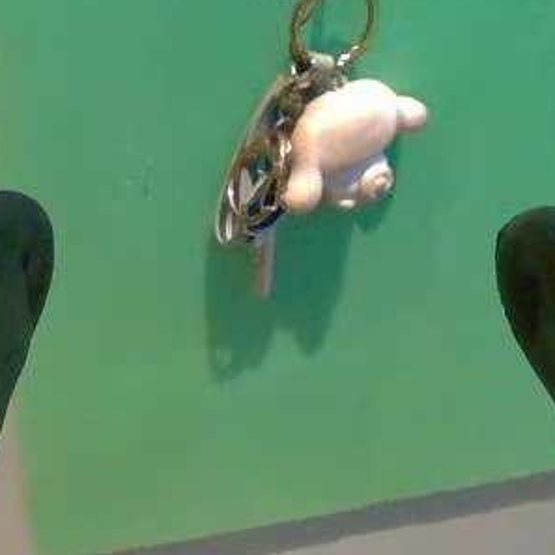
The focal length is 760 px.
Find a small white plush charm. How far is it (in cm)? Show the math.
Location: (348, 124)
Edges: (317, 207), (381, 82)
Size in pixels = sqrt((381 - 317)**2 + (207 - 82)**2) = 140 px
Actual size ~ 3.8 cm
Distance = focal length * actual size / size in pixels = 760 * 3.8 / 140 = 20.6 cm
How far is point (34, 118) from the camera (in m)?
0.203
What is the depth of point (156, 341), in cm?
26.0
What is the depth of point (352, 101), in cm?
20.5
